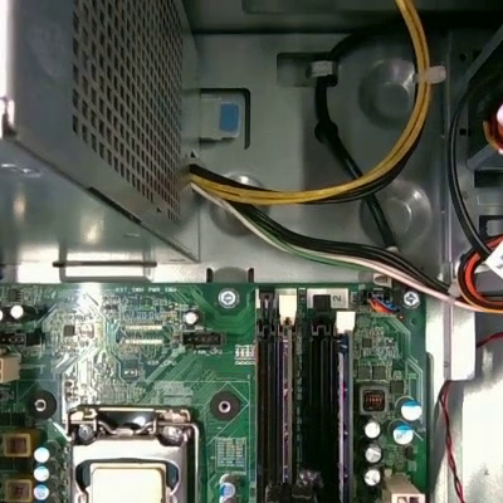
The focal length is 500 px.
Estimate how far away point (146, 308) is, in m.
0.202
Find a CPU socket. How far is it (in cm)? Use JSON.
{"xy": [133, 455], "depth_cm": 19.5}
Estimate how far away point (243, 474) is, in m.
0.198
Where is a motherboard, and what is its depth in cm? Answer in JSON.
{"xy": [53, 430], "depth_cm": 20.1}
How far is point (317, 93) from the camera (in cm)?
20.9
